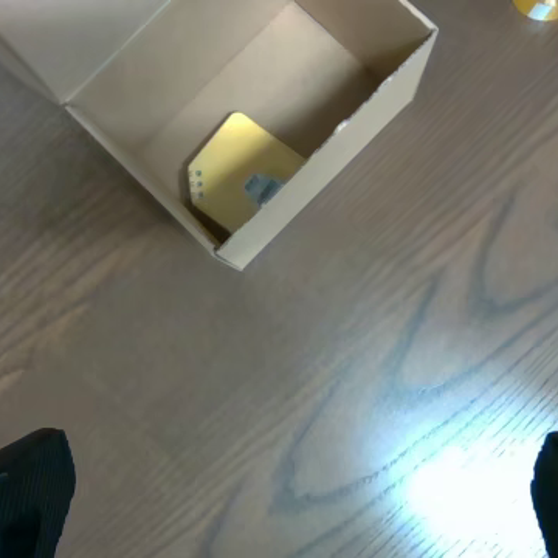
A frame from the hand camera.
Question: Of the gripper's left or right sides in the wrist camera view, which one has the yellow notepad?
Answer: Left.

Question: Relative to the yellow notepad, does the gripper go toward or away from it when sliding slightly left in the camera's view?
Answer: Toward.

